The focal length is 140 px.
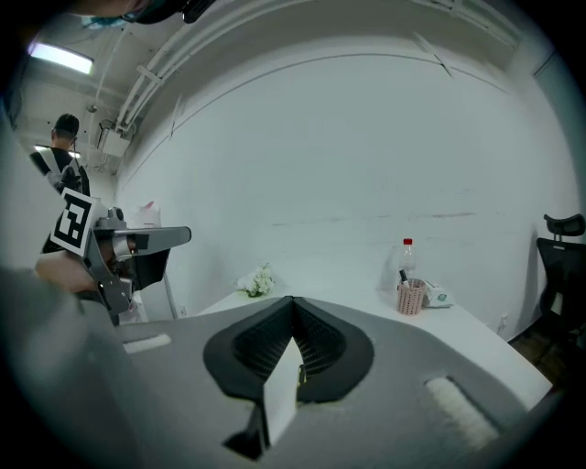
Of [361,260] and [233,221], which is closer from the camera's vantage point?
[361,260]

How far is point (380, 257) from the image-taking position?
1.654 feet

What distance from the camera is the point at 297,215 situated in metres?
0.610

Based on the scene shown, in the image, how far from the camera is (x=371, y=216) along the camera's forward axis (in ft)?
1.680

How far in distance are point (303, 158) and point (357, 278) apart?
580mm

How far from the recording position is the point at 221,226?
75.4 cm

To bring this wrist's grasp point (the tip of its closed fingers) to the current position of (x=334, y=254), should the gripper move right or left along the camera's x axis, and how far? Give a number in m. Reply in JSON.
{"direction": "right", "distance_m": 0.177}

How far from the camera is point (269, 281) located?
57.2 centimetres

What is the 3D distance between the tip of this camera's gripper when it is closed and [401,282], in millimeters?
443

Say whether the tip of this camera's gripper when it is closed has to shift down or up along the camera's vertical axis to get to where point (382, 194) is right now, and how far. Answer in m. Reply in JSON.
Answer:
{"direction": "up", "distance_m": 0.203}

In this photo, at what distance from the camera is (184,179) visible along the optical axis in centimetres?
88.1

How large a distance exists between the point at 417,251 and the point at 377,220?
220 mm

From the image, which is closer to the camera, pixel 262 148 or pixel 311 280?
pixel 311 280

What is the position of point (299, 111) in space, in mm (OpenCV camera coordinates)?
(30, -623, 583)

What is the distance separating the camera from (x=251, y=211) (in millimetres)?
684

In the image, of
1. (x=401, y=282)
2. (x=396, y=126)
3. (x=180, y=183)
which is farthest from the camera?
(x=180, y=183)

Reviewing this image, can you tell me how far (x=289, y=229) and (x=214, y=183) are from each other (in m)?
0.572

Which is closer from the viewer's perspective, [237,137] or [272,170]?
[272,170]

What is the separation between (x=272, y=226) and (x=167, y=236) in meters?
0.513

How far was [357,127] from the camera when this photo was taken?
50.5 centimetres

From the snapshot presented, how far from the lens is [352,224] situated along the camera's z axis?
0.538 metres

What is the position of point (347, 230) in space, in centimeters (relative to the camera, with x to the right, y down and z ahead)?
(21.8, -0.6, 54.4)

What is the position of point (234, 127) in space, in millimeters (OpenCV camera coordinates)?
(-371, -652, 709)

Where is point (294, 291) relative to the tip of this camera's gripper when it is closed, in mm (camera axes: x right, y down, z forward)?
(8, 214, 481)

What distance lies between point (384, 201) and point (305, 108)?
600 millimetres

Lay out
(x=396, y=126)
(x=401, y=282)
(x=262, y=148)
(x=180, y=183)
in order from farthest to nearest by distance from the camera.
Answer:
(x=180, y=183) → (x=262, y=148) → (x=396, y=126) → (x=401, y=282)

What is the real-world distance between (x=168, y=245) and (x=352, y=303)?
534 mm
